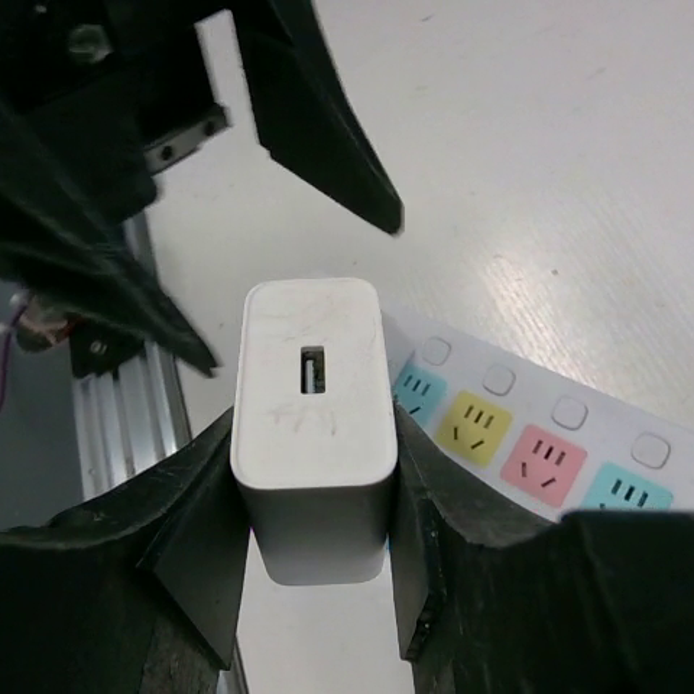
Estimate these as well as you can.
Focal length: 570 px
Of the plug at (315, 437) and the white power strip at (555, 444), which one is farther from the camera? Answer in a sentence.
The white power strip is more distant.
